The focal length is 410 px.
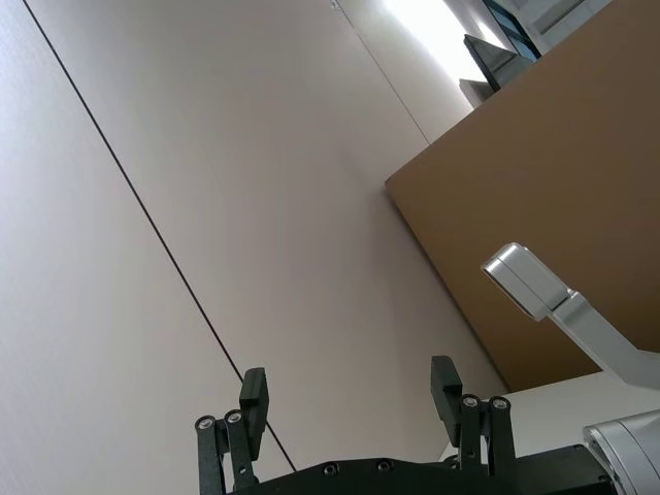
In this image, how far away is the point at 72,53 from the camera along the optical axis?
0.592m

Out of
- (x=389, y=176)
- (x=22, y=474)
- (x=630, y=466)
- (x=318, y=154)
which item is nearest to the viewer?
(x=630, y=466)

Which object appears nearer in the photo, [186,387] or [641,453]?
[641,453]

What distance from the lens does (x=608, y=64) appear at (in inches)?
25.52

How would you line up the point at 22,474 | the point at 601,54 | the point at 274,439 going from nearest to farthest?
the point at 22,474
the point at 274,439
the point at 601,54

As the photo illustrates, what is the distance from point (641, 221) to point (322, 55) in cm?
78.9

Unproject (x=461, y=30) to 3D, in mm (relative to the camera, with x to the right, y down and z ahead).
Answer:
(613, -997, 1904)

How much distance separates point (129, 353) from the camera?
18.74 inches

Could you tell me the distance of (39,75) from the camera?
21.74 inches

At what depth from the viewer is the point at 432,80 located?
1.399 metres

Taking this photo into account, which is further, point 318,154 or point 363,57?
point 363,57

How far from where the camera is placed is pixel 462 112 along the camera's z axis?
1453mm

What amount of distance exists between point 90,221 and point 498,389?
0.859 m

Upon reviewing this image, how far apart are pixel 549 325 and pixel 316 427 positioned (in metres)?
0.522

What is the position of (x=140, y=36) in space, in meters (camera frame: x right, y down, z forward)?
(-0.325, -0.349, 0.685)

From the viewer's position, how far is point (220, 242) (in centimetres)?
62.1

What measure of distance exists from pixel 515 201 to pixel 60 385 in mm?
771

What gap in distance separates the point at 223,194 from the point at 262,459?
394 mm

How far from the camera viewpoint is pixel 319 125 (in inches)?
35.37

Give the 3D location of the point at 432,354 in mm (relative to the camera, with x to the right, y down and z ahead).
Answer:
(203, 227, 818)

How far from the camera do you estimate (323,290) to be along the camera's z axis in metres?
0.716

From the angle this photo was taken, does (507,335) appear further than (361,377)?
Yes

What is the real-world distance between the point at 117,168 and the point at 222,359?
0.303 m
